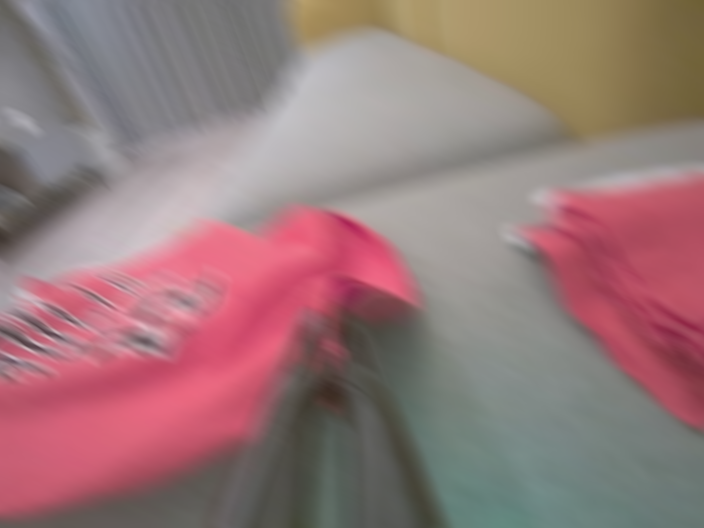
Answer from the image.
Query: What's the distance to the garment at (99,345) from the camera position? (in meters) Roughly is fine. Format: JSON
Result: {"estimate_m": 0.2}
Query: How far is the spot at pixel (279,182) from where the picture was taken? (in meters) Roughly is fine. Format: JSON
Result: {"estimate_m": 0.6}
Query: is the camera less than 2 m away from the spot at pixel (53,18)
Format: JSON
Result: {"estimate": false}
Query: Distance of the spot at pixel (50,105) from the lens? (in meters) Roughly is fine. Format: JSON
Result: {"estimate_m": 2.7}
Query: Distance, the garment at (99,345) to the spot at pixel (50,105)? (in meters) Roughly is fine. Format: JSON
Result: {"estimate_m": 3.5}
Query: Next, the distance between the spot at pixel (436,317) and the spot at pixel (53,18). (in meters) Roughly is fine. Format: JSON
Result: {"estimate_m": 4.3}
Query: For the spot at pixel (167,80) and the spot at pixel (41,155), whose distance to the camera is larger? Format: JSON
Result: {"estimate": "spot at pixel (167,80)"}
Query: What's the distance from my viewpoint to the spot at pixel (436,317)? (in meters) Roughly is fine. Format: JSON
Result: {"estimate_m": 0.2}
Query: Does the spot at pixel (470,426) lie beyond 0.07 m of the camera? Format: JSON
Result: {"estimate": true}
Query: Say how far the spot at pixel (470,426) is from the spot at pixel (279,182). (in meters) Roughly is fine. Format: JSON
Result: {"estimate_m": 0.5}
